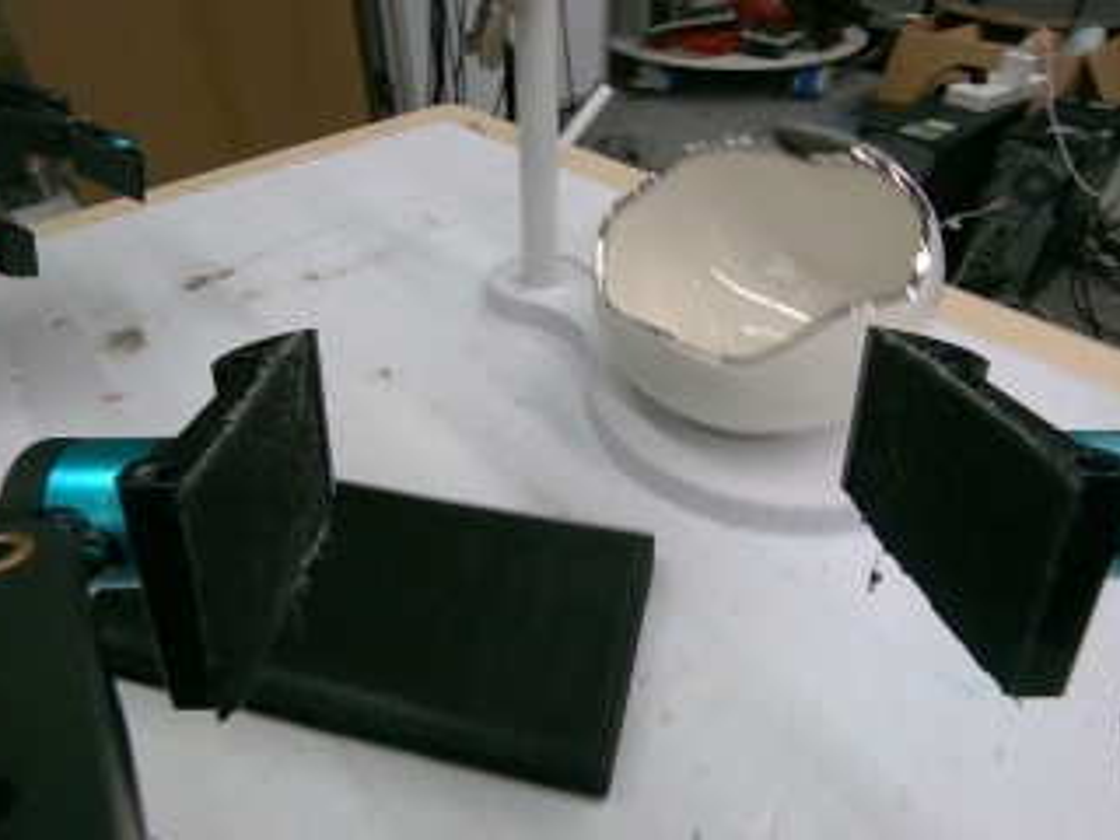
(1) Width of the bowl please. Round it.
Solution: ~13 cm.
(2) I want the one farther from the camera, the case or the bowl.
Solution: The bowl.
